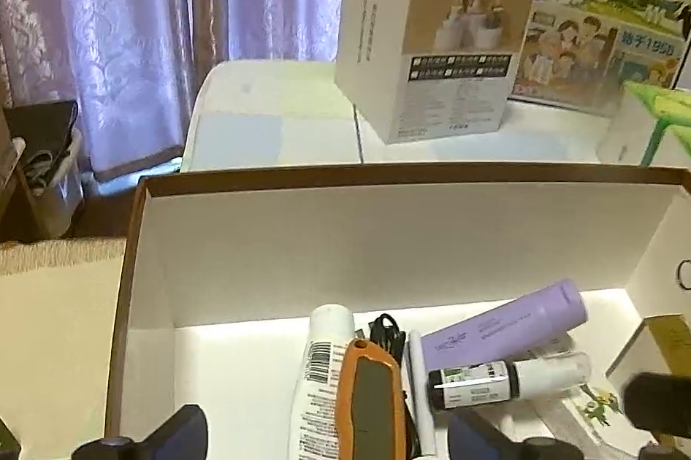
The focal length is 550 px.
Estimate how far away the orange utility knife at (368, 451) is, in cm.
25.8
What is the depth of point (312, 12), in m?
1.33
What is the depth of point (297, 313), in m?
0.34
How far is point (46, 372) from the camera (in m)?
0.62
